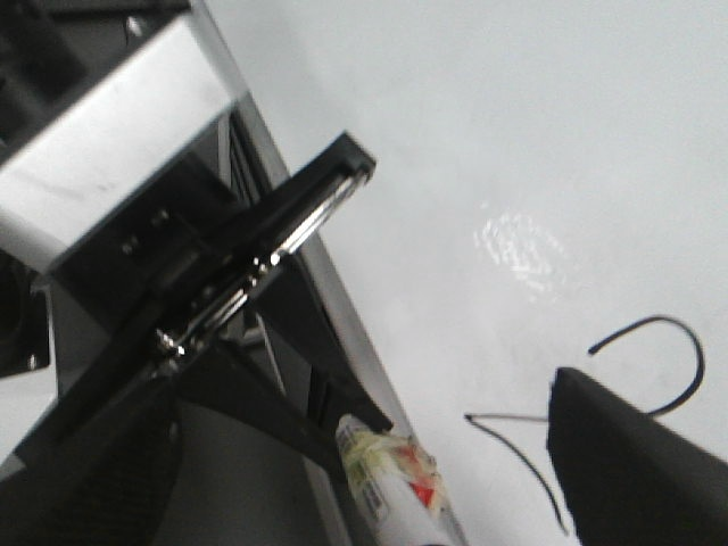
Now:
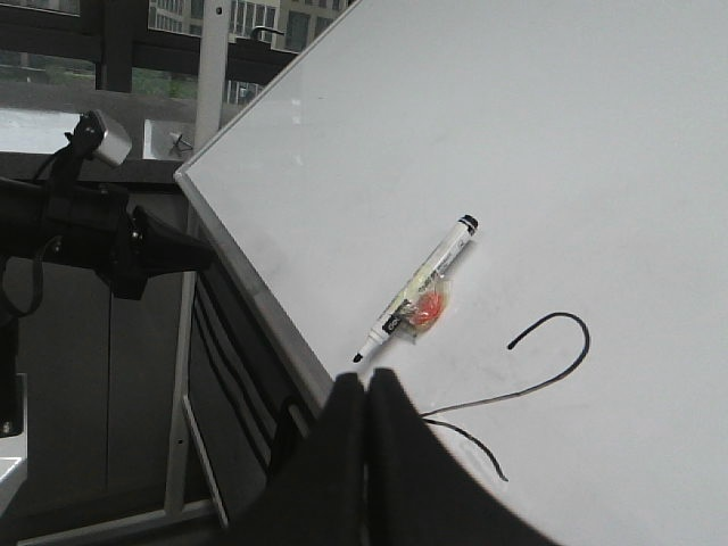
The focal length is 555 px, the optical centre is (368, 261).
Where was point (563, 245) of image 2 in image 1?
[686, 210]
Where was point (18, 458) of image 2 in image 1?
[51, 395]
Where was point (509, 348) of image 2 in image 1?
[590, 353]
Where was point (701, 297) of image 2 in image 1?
out of view
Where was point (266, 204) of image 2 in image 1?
[293, 72]
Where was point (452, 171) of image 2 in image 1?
[533, 57]
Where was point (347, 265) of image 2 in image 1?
[389, 184]
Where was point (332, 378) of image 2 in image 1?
[370, 336]
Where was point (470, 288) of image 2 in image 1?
[545, 251]
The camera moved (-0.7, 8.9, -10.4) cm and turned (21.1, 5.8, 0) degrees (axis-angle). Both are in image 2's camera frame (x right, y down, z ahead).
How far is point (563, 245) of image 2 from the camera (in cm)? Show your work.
In image 1: (686, 210)
Lens distortion: small
With the camera's turn undone = (686, 210) rotated by (-21.1, -5.8, 0) degrees = (624, 416)
Shift in y = 416 - 245 = 171 px
Pixels from centre = 416 - 261 = 155 px
Depth = (focal length * move down - pixels from centre * move ahead) / shift = (555 * 8.9 - 155 * (-10.4)) / 171 = (4939.5 - (-1612)) / 171 = 6551.5 / 171 = 38.3 cm
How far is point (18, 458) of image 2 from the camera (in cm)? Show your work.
In image 1: (51, 395)
Lens distortion: small
With the camera's turn undone = (51, 395) rotated by (-21.1, -5.8, 0) degrees = (-101, 667)
Shift in y = 667 - 458 = 209 px
Pixels from centre = 667 - 261 = 406 px
Depth = (focal length * move down - pixels from centre * move ahead) / shift = (555 * 8.9 - 406 * (-10.4)) / 209 = (4939.5 - (-4222.4)) / 209 = 9161.9 / 209 = 43.8 cm
